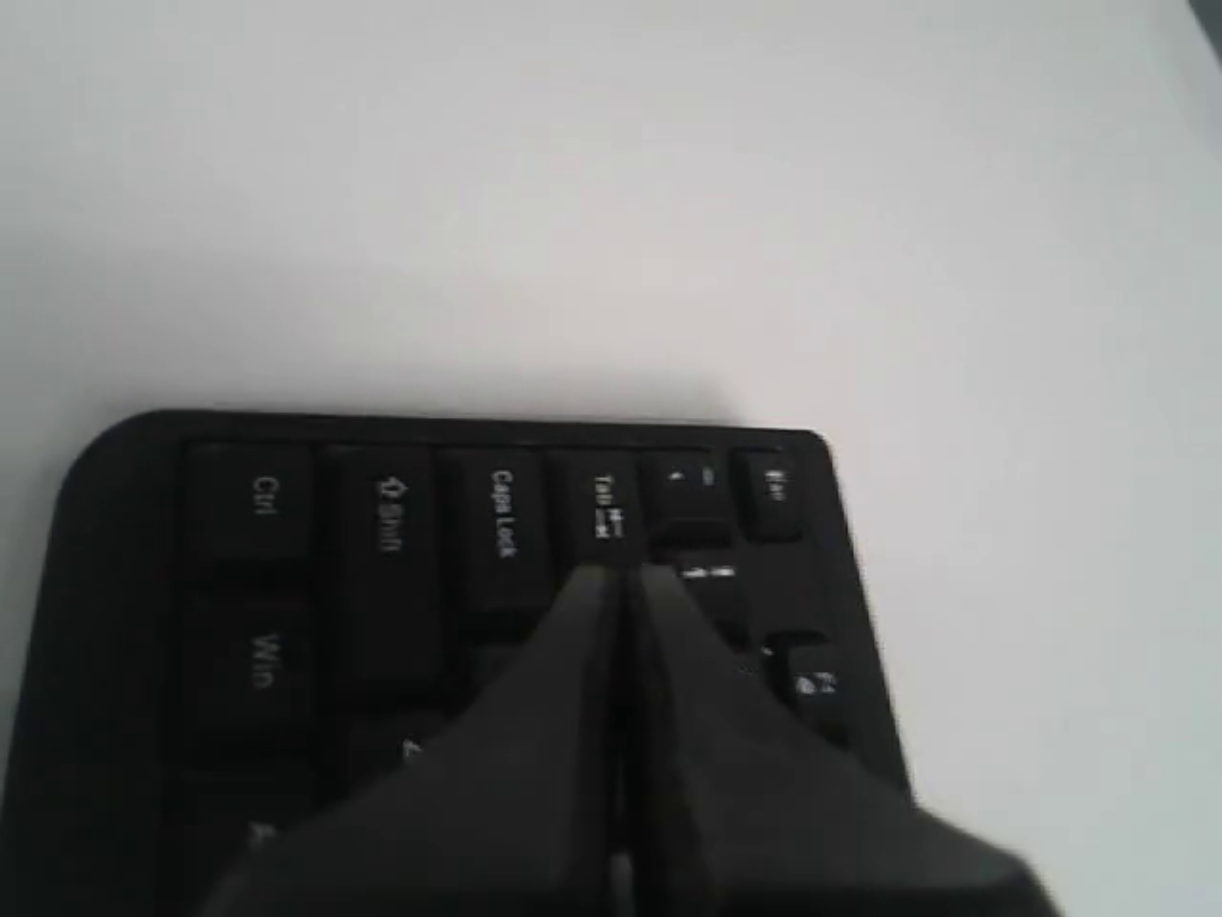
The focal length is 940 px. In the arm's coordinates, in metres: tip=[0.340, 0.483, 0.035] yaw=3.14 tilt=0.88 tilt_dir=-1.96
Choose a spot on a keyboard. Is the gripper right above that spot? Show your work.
Keyboard: pixel (281, 597)
Spot straight below the gripper: (489, 728)
Offset right in the picture ~ -0.039 m
Offset up in the picture ~ 0.014 m
Picture right, in the arm's axes = (cos(yaw), sin(yaw)) = (cos(3.14), sin(3.14)) = (-1.000, 0.002)
Picture up, in the arm's axes = (-sin(yaw), cos(yaw)) = (-0.002, -1.000)
Move = offset right * picture right + offset up * picture up = -0.039 * (-1.000, 0.002) + 0.014 * (-0.002, -1.000) = (0.039, -0.014) m
Target = tip + move = (0.340, 0.483) + (0.039, -0.014) = (0.379, 0.469) m
Distance to move = sqrt(0.039**2 + (-0.014)**2) = 0.041 m
Lined up (within 0.02 m)? 0.041 >= 0.02, so no
